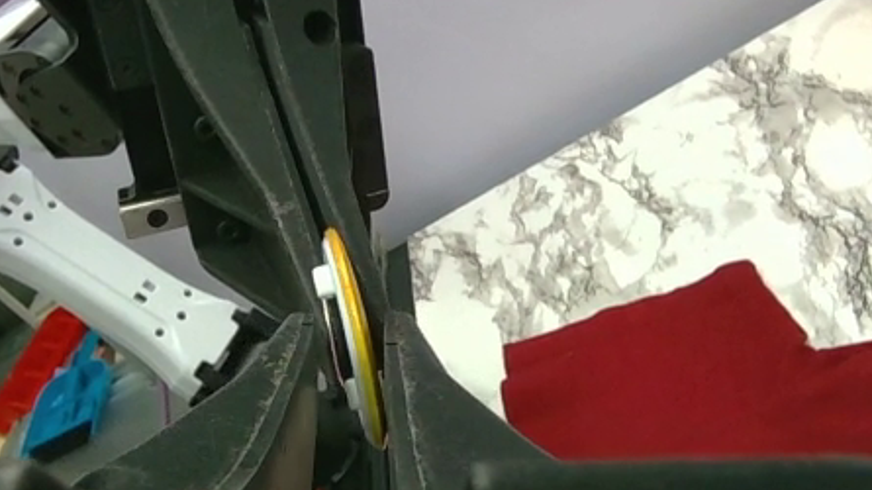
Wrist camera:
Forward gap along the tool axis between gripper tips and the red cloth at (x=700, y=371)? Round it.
0.16 meters
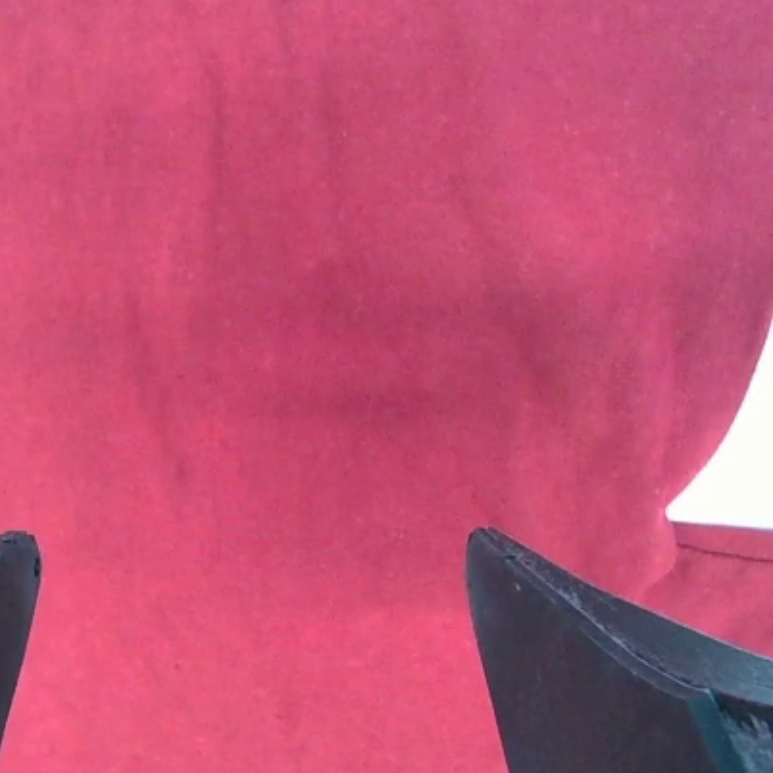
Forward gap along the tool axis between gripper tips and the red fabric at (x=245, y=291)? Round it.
0.09 meters
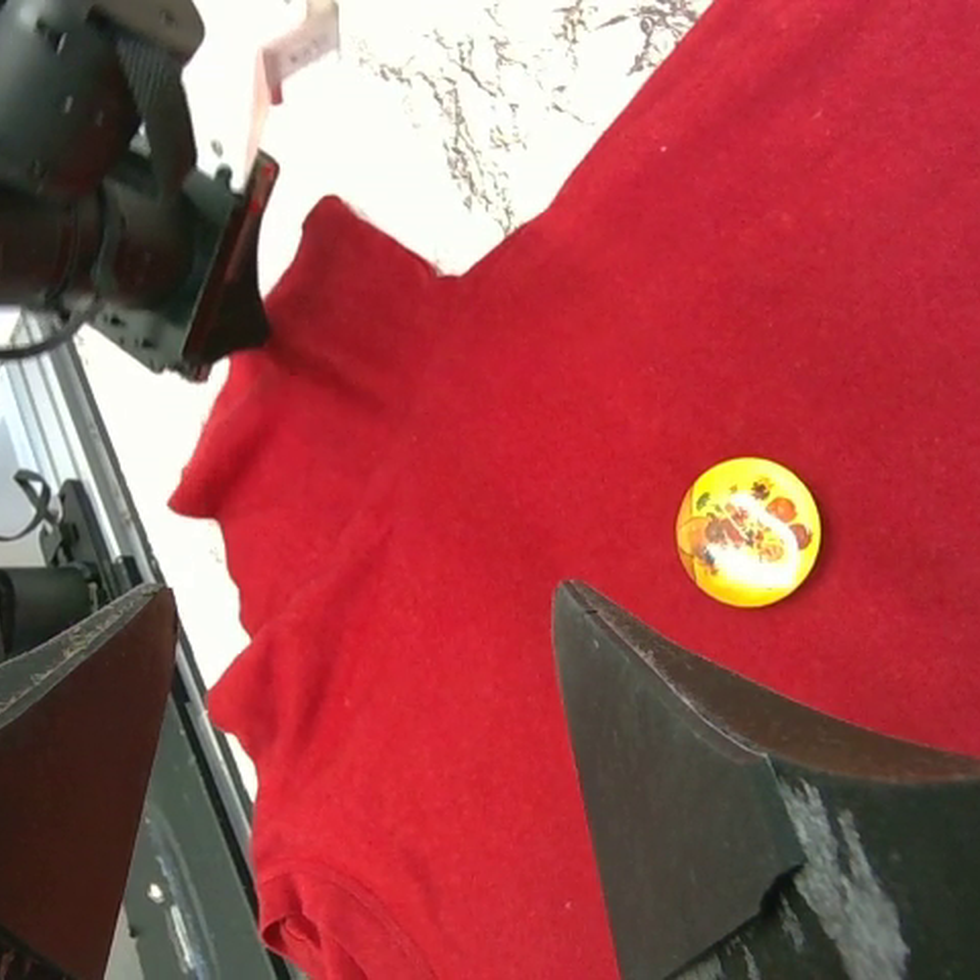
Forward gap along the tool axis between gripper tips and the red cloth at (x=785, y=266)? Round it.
0.12 meters
